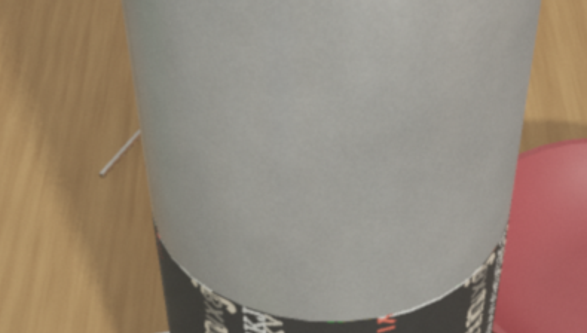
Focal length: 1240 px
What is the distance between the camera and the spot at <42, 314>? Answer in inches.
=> I'd say 18.8 inches.
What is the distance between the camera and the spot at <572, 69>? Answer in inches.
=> I'd say 22.9 inches.
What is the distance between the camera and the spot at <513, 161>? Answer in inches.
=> I'd say 10.8 inches.
